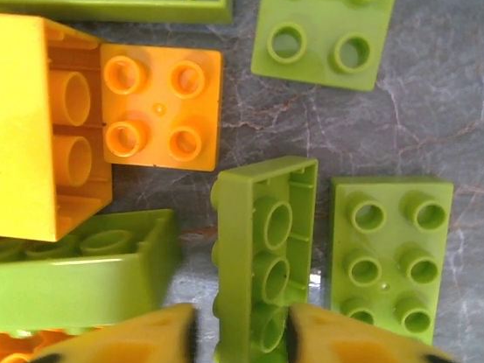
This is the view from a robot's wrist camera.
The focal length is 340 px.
1. To get the tool pointing straight at the lime green brick located at column 263, row 254, which way do I go and by how much?
0.005 m to the right, 0.021 m up.
